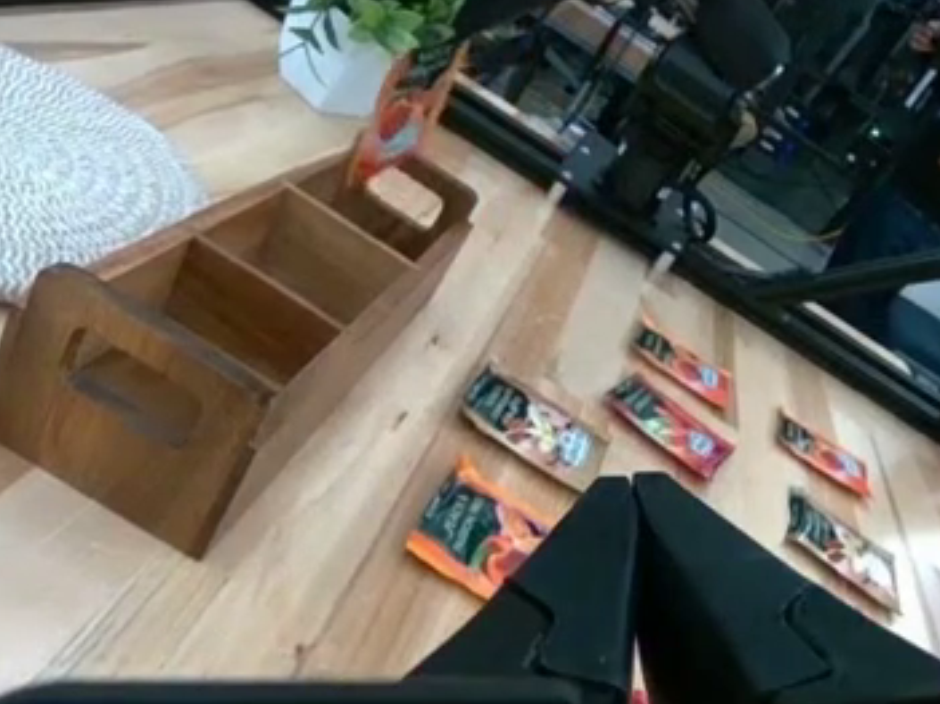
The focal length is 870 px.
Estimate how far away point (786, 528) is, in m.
0.495
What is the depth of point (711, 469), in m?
0.495
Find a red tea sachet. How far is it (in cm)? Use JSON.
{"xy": [697, 448], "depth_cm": 50.5}
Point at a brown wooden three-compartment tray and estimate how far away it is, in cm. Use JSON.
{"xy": [186, 354], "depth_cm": 23.9}
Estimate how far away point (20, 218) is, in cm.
33.3
